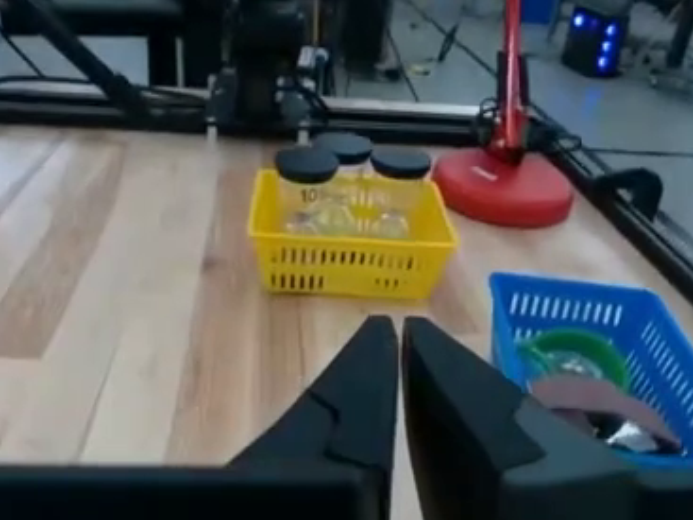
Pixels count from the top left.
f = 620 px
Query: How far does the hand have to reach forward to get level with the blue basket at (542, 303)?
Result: Looks like 28 cm.
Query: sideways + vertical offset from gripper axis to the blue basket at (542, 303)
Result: Shift 12 cm to the right and 13 cm down.
